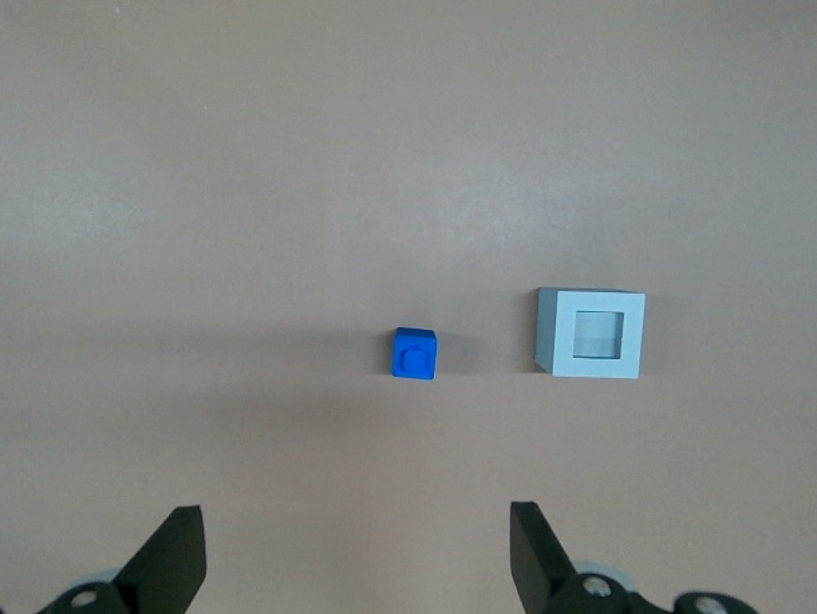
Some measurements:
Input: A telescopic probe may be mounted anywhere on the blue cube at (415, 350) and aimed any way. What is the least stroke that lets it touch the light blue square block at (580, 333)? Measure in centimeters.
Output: 12
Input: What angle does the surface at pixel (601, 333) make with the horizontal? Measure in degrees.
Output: 3
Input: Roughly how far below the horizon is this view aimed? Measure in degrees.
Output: 84
